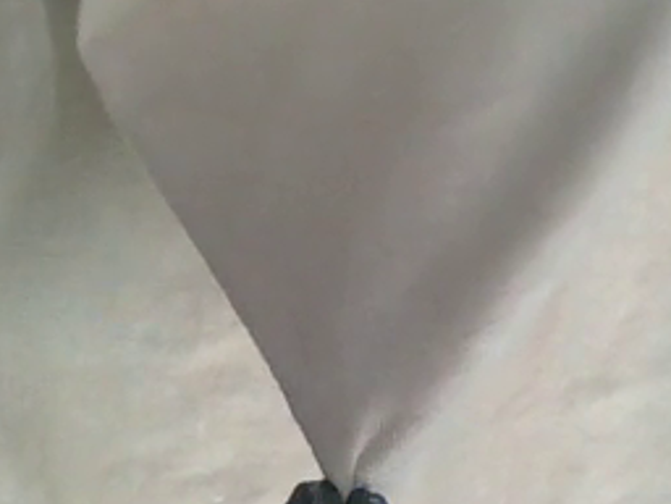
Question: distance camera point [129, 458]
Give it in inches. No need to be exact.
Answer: 10in

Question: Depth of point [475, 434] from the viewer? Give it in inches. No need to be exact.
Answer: 13in

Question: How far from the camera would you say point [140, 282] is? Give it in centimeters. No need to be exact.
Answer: 25cm

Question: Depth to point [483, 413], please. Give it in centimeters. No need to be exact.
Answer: 32cm

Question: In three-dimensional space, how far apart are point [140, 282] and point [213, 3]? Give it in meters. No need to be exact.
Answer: 0.07m

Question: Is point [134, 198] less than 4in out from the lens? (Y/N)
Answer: N

